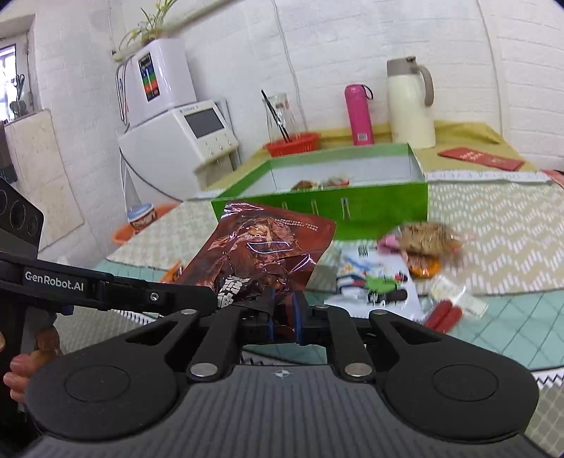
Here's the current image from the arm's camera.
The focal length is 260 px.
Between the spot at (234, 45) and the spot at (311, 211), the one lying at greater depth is the spot at (234, 45).
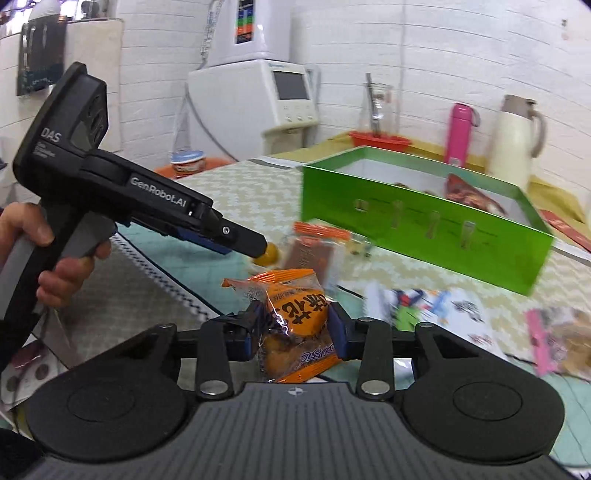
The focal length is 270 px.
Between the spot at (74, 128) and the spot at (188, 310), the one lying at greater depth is the spot at (188, 310).
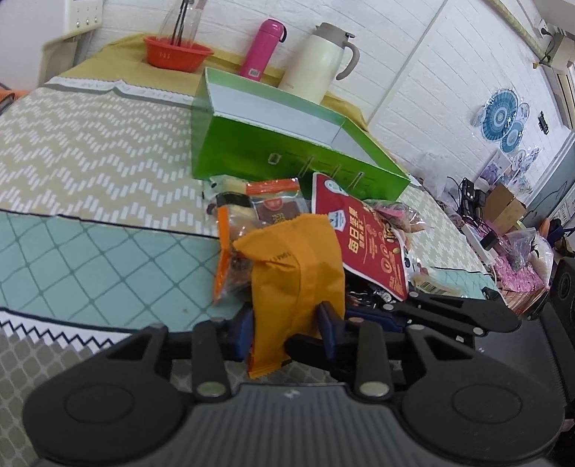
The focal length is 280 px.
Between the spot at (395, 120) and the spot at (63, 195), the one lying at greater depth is the spot at (395, 120).
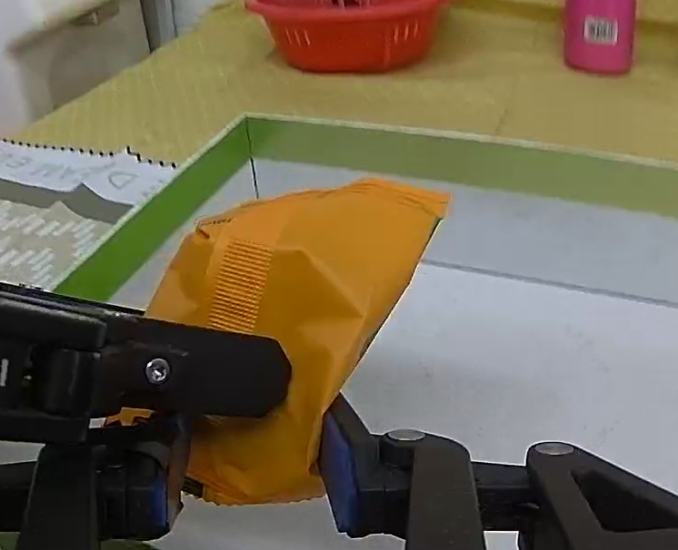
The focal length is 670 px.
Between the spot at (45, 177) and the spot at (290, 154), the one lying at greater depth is the spot at (45, 177).
